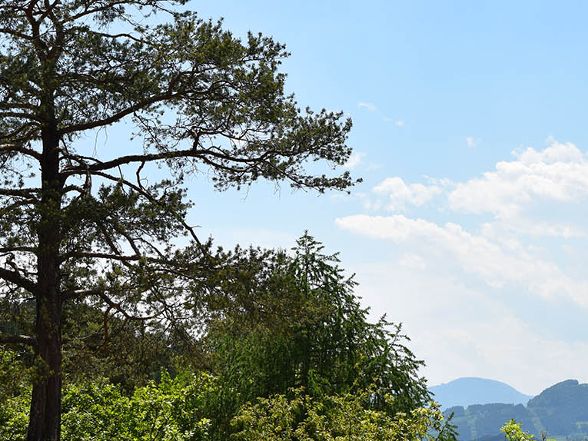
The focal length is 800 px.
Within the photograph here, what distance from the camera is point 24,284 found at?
46.3ft

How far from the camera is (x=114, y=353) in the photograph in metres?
15.9

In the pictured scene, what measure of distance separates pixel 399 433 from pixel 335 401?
2334 mm

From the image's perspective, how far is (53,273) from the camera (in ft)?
46.9

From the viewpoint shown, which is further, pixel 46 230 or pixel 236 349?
pixel 236 349

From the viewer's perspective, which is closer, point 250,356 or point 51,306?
point 51,306

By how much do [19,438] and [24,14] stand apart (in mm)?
9837

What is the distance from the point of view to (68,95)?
14.1m

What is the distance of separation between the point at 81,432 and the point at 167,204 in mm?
6279

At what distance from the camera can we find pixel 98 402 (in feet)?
65.0

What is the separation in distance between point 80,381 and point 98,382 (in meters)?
3.63

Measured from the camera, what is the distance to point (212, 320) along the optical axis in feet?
46.9

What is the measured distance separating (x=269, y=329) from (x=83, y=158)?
4747 millimetres

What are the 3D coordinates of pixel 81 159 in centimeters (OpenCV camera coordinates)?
(-403, -116, 1480)

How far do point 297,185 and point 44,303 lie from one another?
516 cm

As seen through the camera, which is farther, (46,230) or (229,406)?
(229,406)

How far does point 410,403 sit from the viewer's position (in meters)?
16.3

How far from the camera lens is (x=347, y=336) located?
55.8 feet

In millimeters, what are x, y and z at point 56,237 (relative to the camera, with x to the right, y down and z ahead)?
(-3997, 292, 13122)

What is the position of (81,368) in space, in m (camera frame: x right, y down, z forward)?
(-4.29, 2.99, 15.78)

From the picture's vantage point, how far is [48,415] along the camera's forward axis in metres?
14.4
